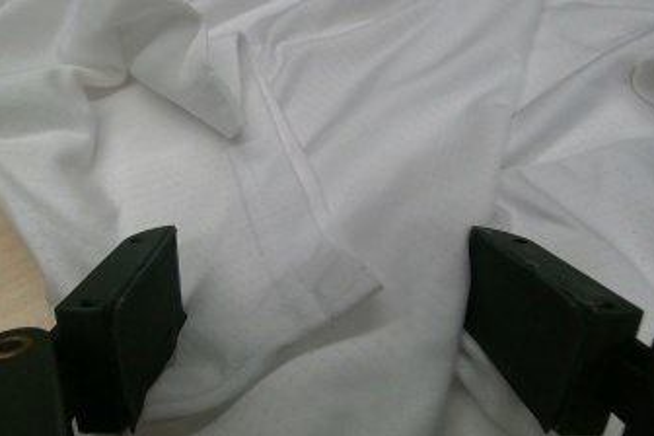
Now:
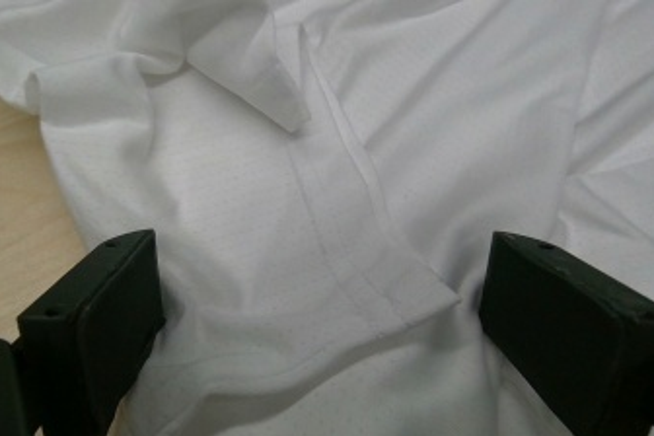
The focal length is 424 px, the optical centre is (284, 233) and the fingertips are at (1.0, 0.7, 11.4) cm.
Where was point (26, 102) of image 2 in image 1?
out of view
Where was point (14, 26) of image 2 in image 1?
out of view
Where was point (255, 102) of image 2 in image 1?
[195, 110]
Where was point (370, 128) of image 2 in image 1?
[311, 131]
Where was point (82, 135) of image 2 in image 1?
[18, 145]
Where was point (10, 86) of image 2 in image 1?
out of view
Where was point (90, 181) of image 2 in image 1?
[25, 191]
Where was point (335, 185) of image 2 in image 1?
[273, 187]
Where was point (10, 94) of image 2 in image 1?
out of view
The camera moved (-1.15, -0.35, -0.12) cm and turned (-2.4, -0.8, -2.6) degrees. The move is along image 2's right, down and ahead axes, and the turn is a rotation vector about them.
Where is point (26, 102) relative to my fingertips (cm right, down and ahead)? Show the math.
Same point in image 1: out of view, so can't triangulate
Depth ≈ 11.2 cm
Right of the camera = (x - centre x) · depth / focal length = (26 - 284) · 11.2 / 424 = -6.8 cm
Down from the camera = (y - centre y) · depth / focal length = (102 - 233) · 11.2 / 424 = -3.5 cm
Offset = (right, down, depth) - fingertips = (-6.8, -3.5, 11.2) - (1.0, 0.7, 11.4) = (-7.8, -4.2, -0.2) cm
Between the fingers? no
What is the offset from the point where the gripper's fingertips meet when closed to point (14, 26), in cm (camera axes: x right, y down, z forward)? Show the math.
Same point in image 1: out of view, so can't triangulate
Depth ≈ 11.4 cm
Right of the camera = (x - centre x) · depth / focal length = (14 - 284) · 11.4 / 424 = -7.3 cm
Down from the camera = (y - centre y) · depth / focal length = (26 - 233) · 11.4 / 424 = -5.6 cm
Offset = (right, down, depth) - fingertips = (-7.3, -5.6, 11.4) - (1.0, 0.7, 11.4) = (-8.3, -6.3, 0.0) cm
Between the fingers? no
